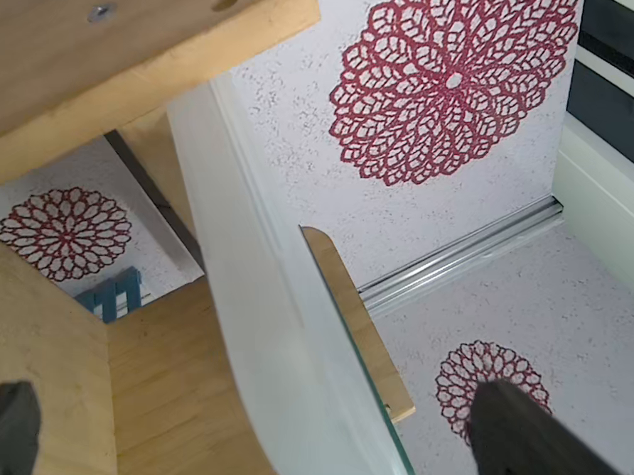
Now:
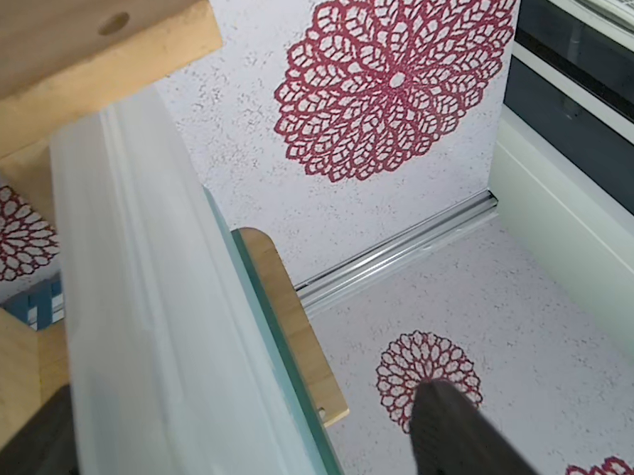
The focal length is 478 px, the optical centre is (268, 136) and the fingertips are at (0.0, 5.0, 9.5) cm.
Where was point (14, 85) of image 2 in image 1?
[143, 55]
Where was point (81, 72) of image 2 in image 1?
[199, 42]
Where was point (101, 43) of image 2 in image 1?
[216, 18]
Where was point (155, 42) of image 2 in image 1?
[263, 15]
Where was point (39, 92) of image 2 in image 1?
[163, 61]
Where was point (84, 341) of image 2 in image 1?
[218, 270]
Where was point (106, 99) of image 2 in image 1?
[218, 69]
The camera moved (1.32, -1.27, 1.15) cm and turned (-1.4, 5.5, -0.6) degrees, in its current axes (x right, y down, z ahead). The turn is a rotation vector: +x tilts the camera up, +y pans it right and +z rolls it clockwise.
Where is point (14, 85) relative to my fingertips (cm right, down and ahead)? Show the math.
In image 1: (143, 55)
Lens distortion: small
Without the rotation = (143, 55) rotated by (1.4, -5.5, 0.6) degrees = (93, 39)
Disparity in x = 93 - 14 = 79 px
Pixels from centre = 93 - 268 = -175 px
Depth = (focal length * move right - pixels from centre * move ahead) / disparity = (478 * 1.32 - (-175) * 1.15) / 79 = (630.96 - (-201.25)) / 79 = 832.21 / 79 = 10.5 cm
Right of the camera = (x - centre x) * depth / focal length = (14 - 268) * 10.5 / 478 = -5.6 cm
Down from the camera = (y - centre y) * depth / focal length = (85 - 136) * 10.5 / 478 = -1.1 cm
From the fingertips = (right, down, depth) - fingertips = (-5.6, -1.1, 10.5) - (0.0, 5.0, 9.5) = (-5.6, -6.1, 1.0) cm
Between the fingers? no
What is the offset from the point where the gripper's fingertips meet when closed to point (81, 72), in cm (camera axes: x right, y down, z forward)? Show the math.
In image 1: (199, 42)
Lens distortion: small
Without the rotation = (199, 42) rotated by (1.4, -5.5, 0.6) degrees = (152, 27)
Disparity in x = 152 - 81 = 71 px
Pixels from centre = 152 - 268 = -116 px
Depth = (focal length * move right - pixels from centre * move ahead) / disparity = (478 * 1.32 - (-116) * 1.15) / 71 = (630.96 - (-133.4)) / 71 = 764.36 / 71 = 10.8 cm
Right of the camera = (x - centre x) * depth / focal length = (81 - 268) * 10.8 / 478 = -4.2 cm
Down from the camera = (y - centre y) * depth / focal length = (72 - 136) * 10.8 / 478 = -1.4 cm
From the fingertips = (right, down, depth) - fingertips = (-4.2, -1.4, 10.8) - (0.0, 5.0, 9.5) = (-4.2, -6.4, 1.3) cm
Between the fingers? no
